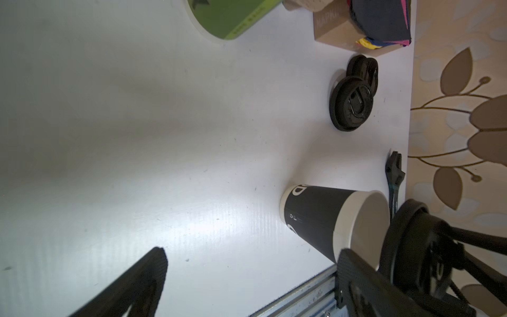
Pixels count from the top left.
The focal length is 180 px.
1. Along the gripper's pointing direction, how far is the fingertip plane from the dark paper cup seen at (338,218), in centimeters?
Looks like 7.0 cm.
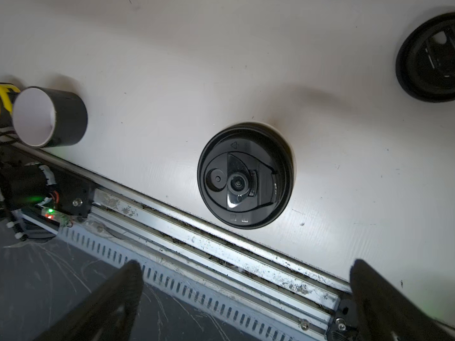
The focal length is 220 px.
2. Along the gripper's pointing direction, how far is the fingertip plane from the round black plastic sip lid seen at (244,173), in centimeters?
Looks like 8.7 cm.
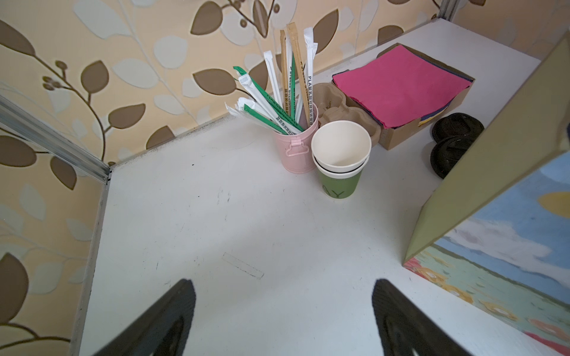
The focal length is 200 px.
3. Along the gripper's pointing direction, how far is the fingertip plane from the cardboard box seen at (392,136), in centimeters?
Looks like 31.8 cm.
